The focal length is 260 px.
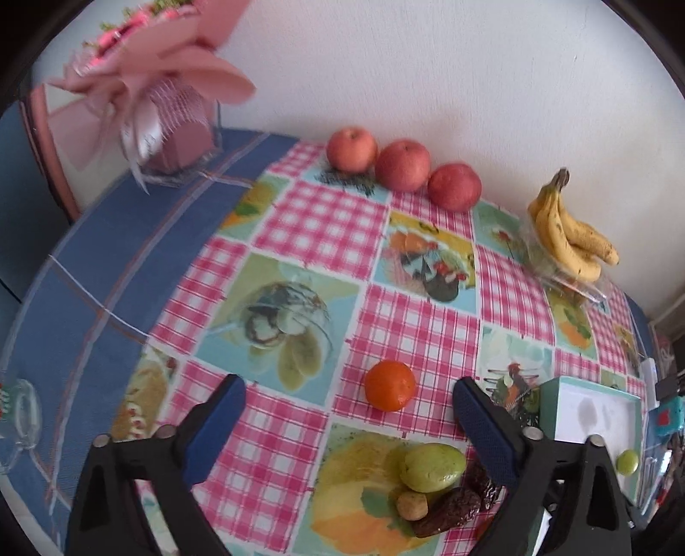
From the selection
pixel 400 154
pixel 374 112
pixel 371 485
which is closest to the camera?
pixel 371 485

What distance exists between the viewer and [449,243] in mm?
292

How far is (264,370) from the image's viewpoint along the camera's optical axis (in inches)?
7.50

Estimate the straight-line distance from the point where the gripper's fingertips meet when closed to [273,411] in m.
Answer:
0.08

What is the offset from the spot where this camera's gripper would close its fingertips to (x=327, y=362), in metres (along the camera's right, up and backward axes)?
(-0.015, -0.013, -0.072)

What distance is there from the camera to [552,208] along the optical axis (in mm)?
241

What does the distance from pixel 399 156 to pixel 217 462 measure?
36.9cm

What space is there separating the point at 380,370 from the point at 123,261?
0.29 metres

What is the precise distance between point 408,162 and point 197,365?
0.32 m

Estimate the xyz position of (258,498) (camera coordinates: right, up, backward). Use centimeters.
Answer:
(-6.2, -14.0, -14.0)

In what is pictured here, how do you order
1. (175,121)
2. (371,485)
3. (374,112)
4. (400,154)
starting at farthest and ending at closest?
(374,112), (400,154), (175,121), (371,485)

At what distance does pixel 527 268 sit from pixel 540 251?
4.6cm

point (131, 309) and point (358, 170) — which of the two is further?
point (358, 170)

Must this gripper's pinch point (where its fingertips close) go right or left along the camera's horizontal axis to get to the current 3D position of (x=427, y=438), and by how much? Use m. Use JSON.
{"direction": "right", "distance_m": 0.065}

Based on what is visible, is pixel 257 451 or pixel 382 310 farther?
pixel 382 310

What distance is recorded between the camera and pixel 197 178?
292 millimetres

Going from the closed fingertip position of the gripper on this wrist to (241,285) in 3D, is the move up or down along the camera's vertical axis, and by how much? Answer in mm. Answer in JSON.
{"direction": "up", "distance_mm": 49}

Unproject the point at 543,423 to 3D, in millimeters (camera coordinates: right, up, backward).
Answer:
(197, -122, -187)

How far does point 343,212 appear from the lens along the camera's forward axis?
0.28 metres

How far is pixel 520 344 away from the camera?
0.780 feet

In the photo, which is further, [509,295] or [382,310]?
[509,295]

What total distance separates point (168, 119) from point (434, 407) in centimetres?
37.5

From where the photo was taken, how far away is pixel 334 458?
166 mm

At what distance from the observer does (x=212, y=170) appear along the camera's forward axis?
304 mm

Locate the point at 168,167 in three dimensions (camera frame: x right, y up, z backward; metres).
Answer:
(-0.242, 0.182, -0.262)

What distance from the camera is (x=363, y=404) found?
0.624 ft

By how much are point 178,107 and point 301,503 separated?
0.38m
